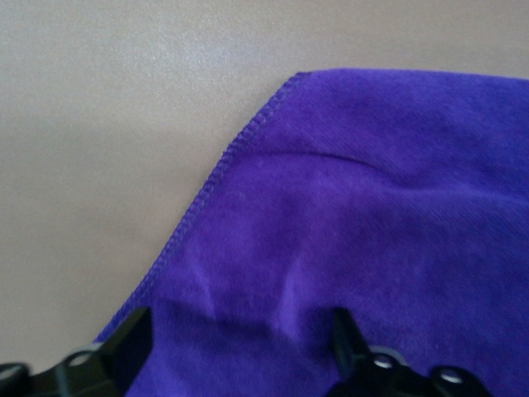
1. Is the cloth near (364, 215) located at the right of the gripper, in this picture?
yes
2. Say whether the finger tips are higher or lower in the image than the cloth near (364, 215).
lower
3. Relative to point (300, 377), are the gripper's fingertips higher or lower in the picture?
higher
